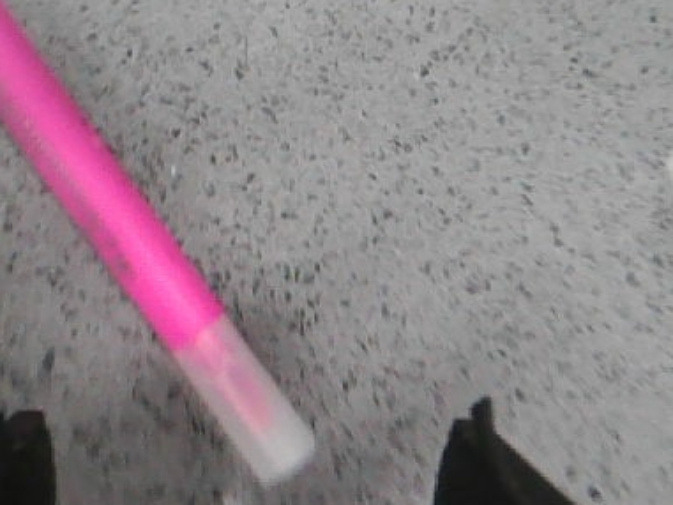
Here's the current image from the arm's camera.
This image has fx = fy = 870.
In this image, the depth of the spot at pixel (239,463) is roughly 19.2 cm.
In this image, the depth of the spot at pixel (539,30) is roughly 24.2 cm.
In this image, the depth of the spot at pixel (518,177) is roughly 23.2 cm.
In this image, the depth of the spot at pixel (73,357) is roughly 18.5 cm.
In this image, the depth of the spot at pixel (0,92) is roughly 17.8 cm.
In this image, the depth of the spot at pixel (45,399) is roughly 18.1 cm.
